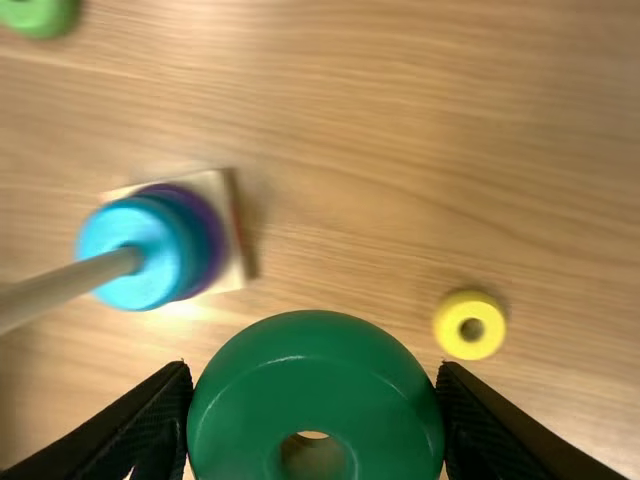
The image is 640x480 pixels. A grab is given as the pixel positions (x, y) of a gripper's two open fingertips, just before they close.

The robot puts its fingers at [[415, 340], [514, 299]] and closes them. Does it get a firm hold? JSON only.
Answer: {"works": true}

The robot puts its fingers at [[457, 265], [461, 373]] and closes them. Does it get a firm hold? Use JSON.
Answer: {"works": true}

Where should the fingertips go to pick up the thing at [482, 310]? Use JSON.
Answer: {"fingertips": [[426, 348], [505, 291]]}

